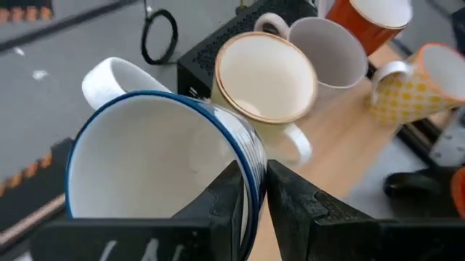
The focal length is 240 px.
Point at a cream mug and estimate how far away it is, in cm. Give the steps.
Position in the image: (265, 80)
Edge pixels: (211, 93), (313, 101)
Apparent size = √((313 − 211)² + (101 − 93)²) = 102 px
Actual size ≈ 9.0 cm
Distance = focal length × actual size ÷ apparent size = 240 × 9.0 ÷ 102 = 21.2 cm
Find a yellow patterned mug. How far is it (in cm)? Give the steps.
Position in the image: (410, 86)
Edge pixels: (407, 58), (428, 115)
Apparent size = √((428 − 407)² + (115 − 58)²) = 61 px
Actual size ≈ 8.1 cm
Distance = focal length × actual size ÷ apparent size = 240 × 8.1 ÷ 61 = 31.9 cm
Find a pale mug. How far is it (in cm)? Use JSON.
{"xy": [328, 50], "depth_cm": 28.9}
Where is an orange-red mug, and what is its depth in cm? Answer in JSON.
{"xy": [367, 17], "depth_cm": 27.6}
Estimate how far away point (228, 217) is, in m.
0.059
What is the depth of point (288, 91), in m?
0.206
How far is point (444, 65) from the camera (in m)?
0.299
